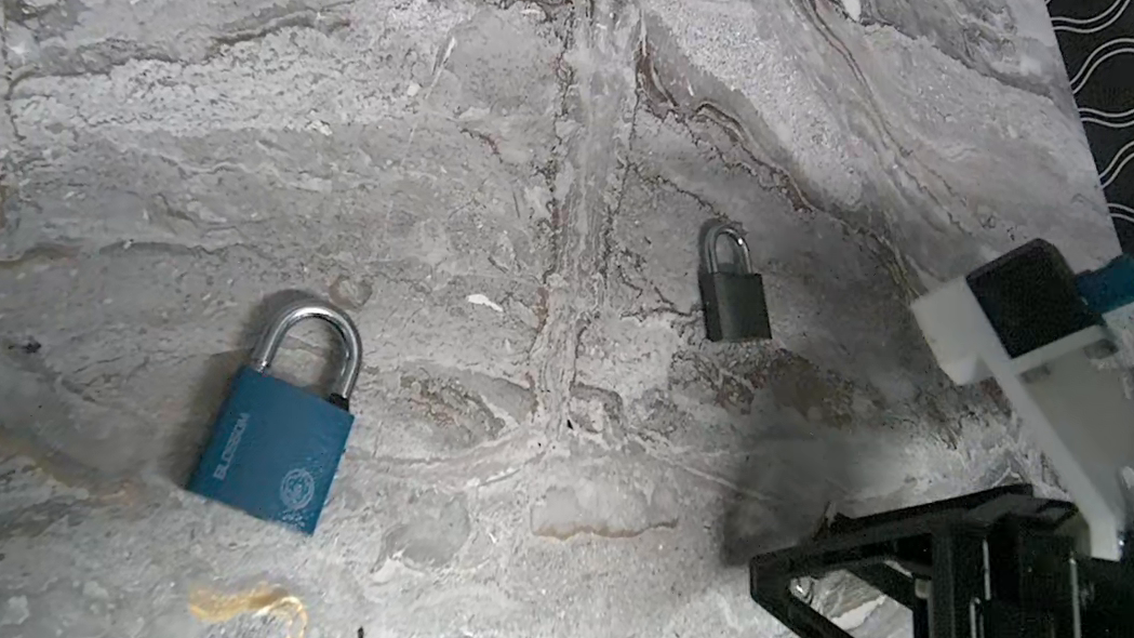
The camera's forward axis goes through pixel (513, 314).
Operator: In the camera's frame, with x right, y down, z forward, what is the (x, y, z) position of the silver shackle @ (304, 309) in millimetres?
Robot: -61, 9, 227
